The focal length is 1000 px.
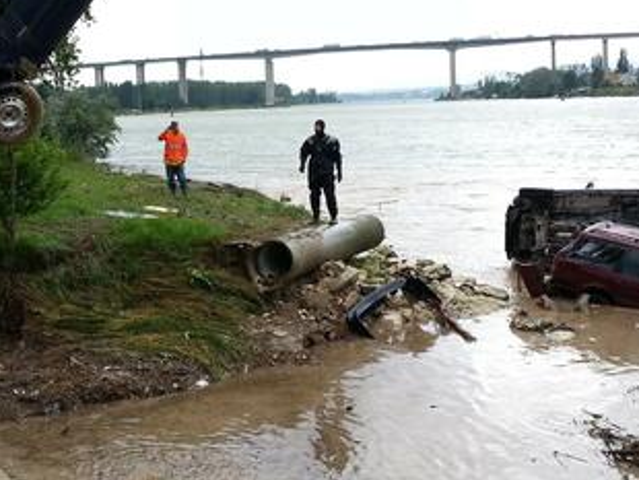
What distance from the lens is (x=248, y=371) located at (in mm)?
11888

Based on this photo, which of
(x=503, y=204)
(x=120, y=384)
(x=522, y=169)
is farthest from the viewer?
(x=522, y=169)

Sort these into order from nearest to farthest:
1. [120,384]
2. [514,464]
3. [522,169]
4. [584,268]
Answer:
[514,464], [120,384], [584,268], [522,169]

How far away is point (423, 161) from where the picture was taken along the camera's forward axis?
2057 inches

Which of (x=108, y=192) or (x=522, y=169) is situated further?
(x=522, y=169)

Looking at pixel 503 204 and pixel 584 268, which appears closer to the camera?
pixel 584 268

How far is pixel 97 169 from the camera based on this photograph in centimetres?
2339

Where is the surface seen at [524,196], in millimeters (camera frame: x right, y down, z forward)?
(4082, -876, 20025)

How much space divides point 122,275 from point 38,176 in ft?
5.38

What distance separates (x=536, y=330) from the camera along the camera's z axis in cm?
1470

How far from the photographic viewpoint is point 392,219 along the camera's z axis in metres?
28.8

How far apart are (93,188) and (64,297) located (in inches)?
249

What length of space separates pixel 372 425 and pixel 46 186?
4.93 metres

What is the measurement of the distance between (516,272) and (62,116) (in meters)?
20.5

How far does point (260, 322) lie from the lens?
1298 centimetres

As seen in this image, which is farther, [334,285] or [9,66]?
[334,285]

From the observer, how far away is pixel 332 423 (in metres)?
10.3

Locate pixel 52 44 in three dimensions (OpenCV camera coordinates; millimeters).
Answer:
(-2669, -1953, 9744)

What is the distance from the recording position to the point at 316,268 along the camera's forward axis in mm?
14684

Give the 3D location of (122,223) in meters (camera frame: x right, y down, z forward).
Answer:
(-2.69, -0.23, 13.56)

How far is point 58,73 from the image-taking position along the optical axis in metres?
24.7

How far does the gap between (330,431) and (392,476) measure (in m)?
1.29

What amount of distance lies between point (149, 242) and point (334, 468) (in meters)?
5.20
